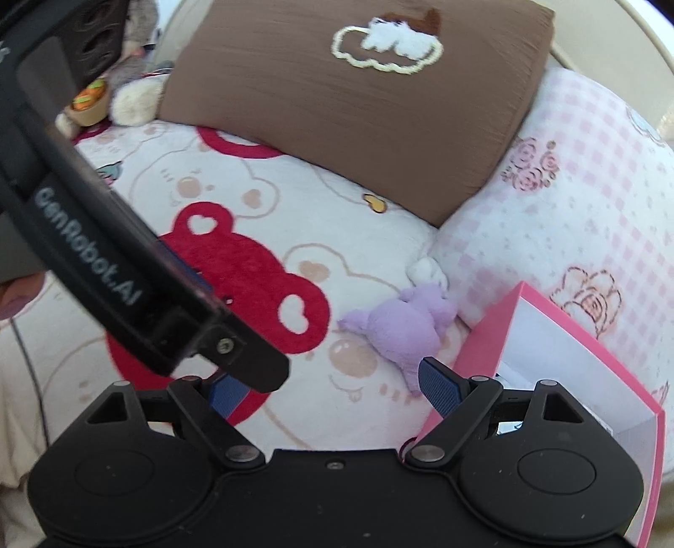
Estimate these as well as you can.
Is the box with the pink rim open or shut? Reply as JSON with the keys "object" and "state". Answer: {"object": "box", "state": "open"}
Order the plush at x=405, y=325 and the spot at x=131, y=97 by distance to the camera: which is closest? Answer: The plush
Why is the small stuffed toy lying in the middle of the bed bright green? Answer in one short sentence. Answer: The small stuffed toy is actually light purple, not green.
Give the range difference of the brown pillow at x=358, y=106 relative to point x=439, y=322. Roughly is fine. Answer: 51 millimeters
What's the range from the camera to point x=244, y=253? Roughly is fine. Answer: 347 millimeters
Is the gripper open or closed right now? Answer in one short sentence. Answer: The gripper is open, with a gap between its two jaws.
Depth estimate for point x=395, y=249, please. Roughly is fine. Answer: 389 millimeters
